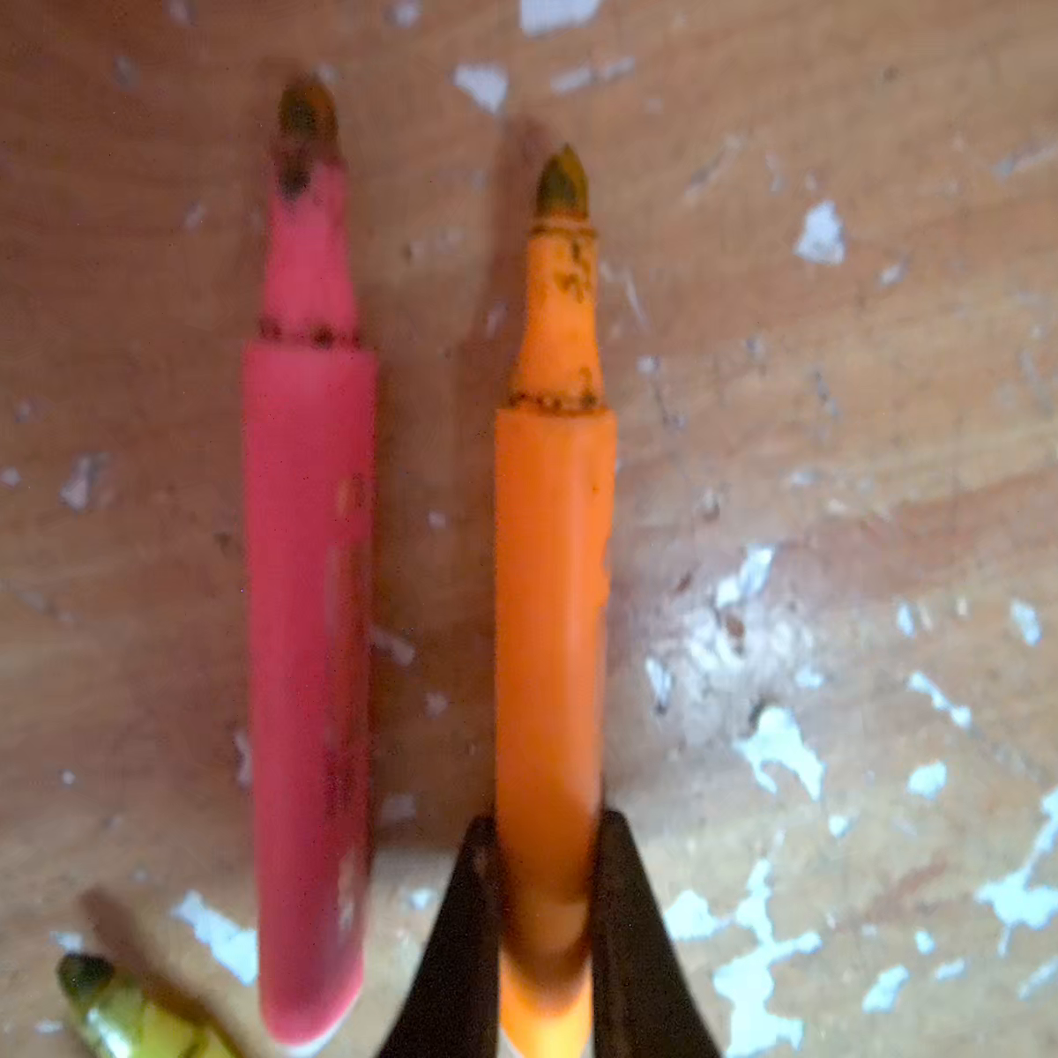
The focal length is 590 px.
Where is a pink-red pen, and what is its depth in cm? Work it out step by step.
Position in the image: (307, 642)
Edges: (247, 565), (372, 565)
Span in pixels = 372 - 247 = 125 px
Actual span ≈ 1.5 cm
Distance from the camera = focal length × actual span / span in pixels = 590 × 1.5 / 125 = 7.1 cm
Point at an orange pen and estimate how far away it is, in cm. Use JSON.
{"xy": [555, 567], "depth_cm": 7.0}
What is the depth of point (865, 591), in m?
0.092
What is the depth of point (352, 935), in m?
0.090
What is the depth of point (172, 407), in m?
0.078
